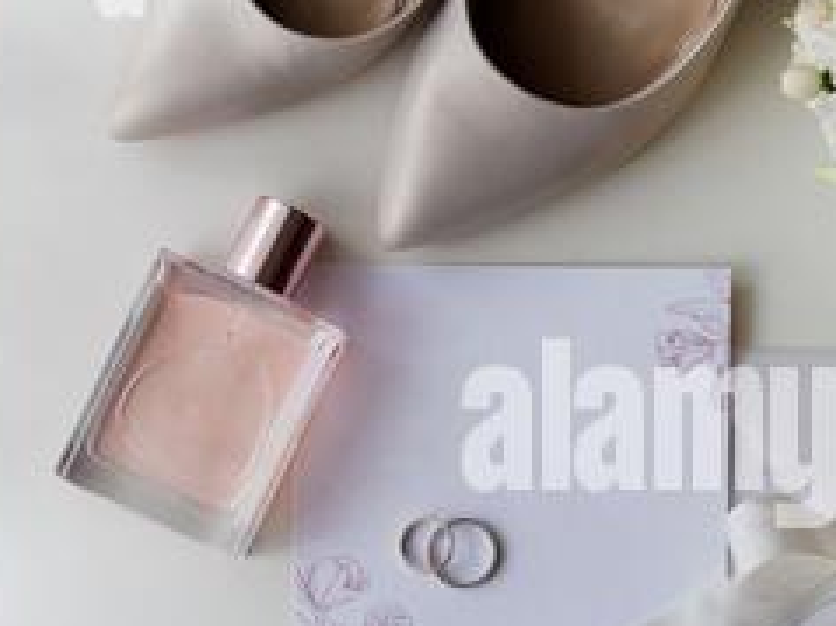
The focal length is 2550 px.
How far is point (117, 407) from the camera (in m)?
0.769
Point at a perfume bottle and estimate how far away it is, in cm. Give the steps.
Pixel: (211, 386)
Edge pixels: (148, 515), (295, 211)
Size in the image = sqrt((295 - 148)^2 + (515 - 211)^2) = 338 px
True size: about 10.2 cm
Distance from the camera = focal length * true size / size in the image = 2550 * 10.2 / 338 = 77.0 cm
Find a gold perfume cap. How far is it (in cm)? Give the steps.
Pixel: (274, 246)
Edge pixels: (250, 281), (302, 211)
Size in the image = sqrt((302 - 250)^2 + (281 - 211)^2) = 87 px
True size: about 2.6 cm
Distance from the camera = focal length * true size / size in the image = 2550 * 2.6 / 87 = 76.2 cm
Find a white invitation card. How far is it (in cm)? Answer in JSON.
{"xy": [508, 459], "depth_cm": 78.8}
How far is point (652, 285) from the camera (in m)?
0.785
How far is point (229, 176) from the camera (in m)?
0.786
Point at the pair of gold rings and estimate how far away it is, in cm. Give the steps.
Pixel: (452, 550)
Edge pixels: (400, 540), (501, 561)
Size in the image = sqrt((501 - 400)^2 + (561 - 540)^2) = 103 px
True size: about 3.2 cm
Distance from the camera = focal length * true size / size in the image = 2550 * 3.2 / 103 = 79.2 cm
